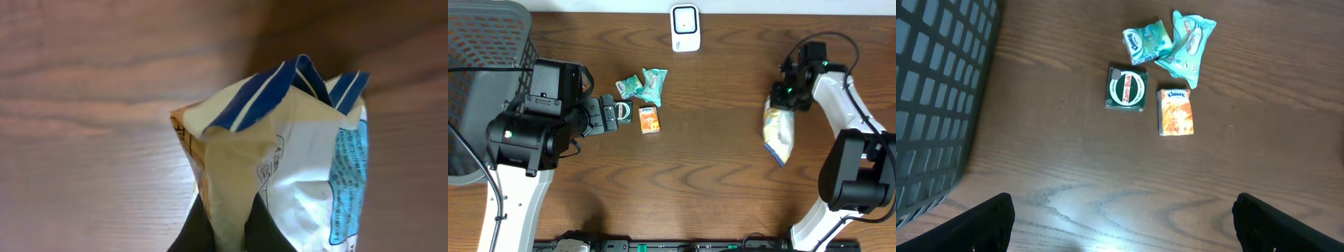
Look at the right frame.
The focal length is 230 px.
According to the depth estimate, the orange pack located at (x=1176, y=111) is 0.357 metres from the camera.
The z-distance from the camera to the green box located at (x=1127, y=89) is 0.361 metres.
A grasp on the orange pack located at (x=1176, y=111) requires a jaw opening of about 0.053 metres.
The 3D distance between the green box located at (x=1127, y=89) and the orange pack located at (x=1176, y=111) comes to 0.086 metres.
